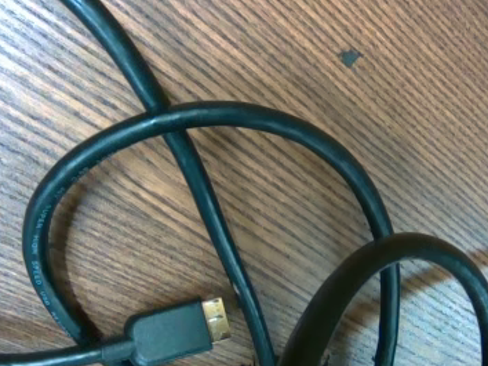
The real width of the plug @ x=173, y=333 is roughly 1.4 centimeters.
